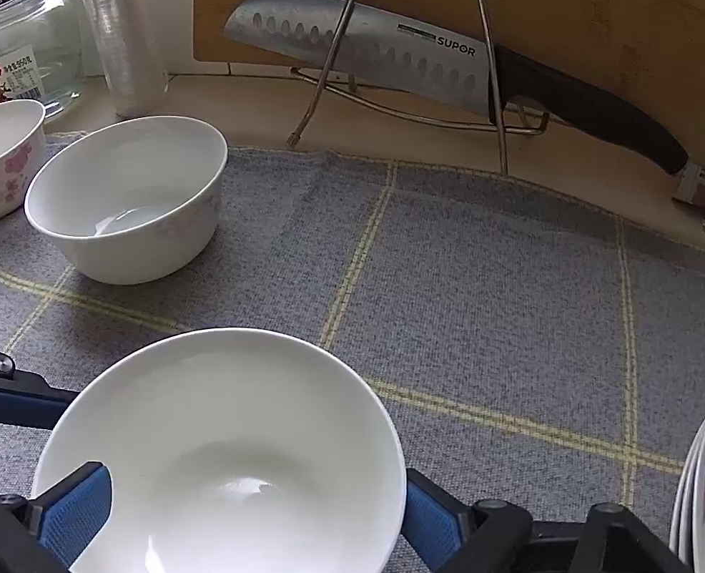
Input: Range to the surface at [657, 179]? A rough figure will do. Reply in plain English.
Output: From the lens, the surface at [657, 179] is about 35 cm away.
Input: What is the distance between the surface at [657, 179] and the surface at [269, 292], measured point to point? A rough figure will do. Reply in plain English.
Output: As the crow flies, the surface at [657, 179] to the surface at [269, 292] is 30 cm.
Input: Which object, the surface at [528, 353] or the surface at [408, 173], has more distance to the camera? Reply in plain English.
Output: Comparing the surface at [528, 353] with the surface at [408, 173], the object at greater depth is the surface at [408, 173].
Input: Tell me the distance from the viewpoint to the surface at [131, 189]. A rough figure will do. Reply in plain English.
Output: The surface at [131, 189] lies at roughly 29 cm from the camera.
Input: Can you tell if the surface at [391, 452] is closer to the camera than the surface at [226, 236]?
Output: yes
